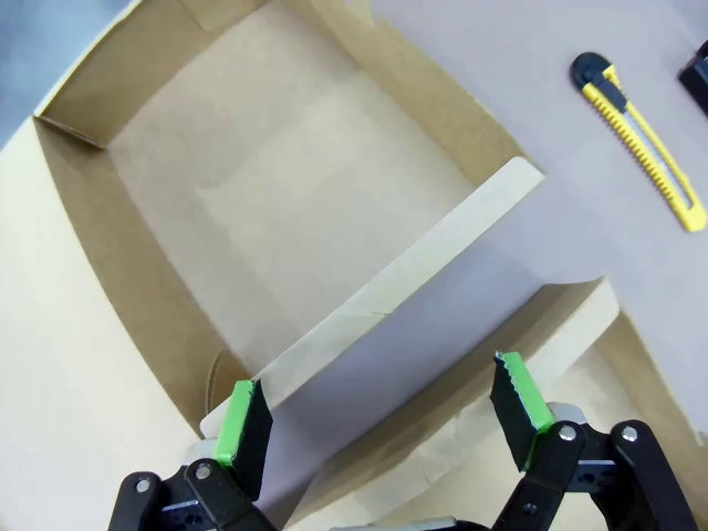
### At what distance from the camera does point (651, 24) appear?
Point (651, 24) sits about 9.0 inches away.

### How far is point (610, 454) from me, looking through this camera?
That's 3.3 inches.

### Please report the distance between the lens and point (565, 143).
I'd estimate 9.2 inches.

### At what distance from the camera does point (295, 270) appear?
It's 9.8 inches away.

### what's the real distance point (651, 24) to point (565, 143)
The distance is about 6.8 inches.

### So how far is point (548, 311) from point (610, 454)?
The distance is about 4.0 inches.

